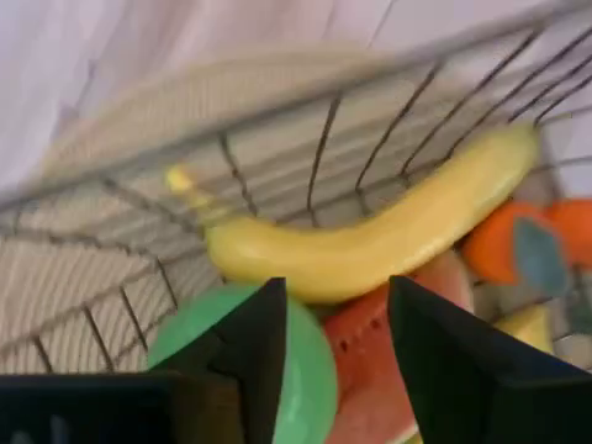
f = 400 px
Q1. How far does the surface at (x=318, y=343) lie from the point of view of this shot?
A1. 16.7cm

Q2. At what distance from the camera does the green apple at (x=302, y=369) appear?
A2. 15.4cm

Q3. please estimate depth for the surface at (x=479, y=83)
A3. 23.2cm

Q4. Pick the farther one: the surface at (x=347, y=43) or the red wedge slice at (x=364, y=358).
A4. the surface at (x=347, y=43)

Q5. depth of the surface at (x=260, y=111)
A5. 21.7cm

